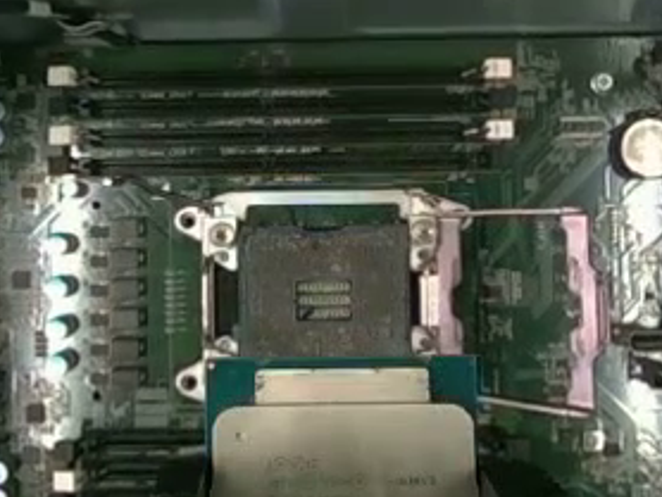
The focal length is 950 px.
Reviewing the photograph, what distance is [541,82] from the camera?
13.07 inches

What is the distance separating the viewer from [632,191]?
0.334m

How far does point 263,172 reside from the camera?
329mm

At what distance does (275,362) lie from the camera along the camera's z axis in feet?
0.528

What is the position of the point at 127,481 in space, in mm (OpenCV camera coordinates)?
(-70, 79, 329)

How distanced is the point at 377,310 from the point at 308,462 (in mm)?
172

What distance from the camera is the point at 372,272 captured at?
32.9cm

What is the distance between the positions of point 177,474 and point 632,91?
0.239 meters

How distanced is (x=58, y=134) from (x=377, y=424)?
19.1 cm

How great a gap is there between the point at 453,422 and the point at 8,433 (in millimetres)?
219

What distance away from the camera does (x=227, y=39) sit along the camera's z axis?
0.327m

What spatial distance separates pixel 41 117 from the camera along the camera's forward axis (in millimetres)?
327

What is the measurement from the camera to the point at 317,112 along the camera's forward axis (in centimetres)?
32.9

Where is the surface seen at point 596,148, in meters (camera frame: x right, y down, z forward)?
(0.093, -0.035, 0.333)

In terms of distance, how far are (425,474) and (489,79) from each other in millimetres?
190

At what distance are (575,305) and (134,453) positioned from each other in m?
0.158

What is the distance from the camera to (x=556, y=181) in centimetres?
33.3

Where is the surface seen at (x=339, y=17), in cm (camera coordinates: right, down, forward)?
(0.3, -7.5, 30.1)
